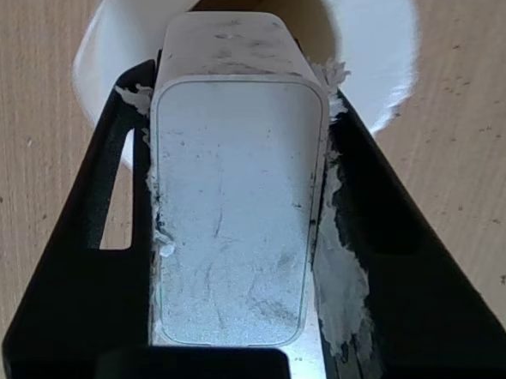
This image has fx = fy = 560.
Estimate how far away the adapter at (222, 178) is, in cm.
10.7
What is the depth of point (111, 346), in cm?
7.1
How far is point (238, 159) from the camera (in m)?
0.10
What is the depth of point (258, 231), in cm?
11.0
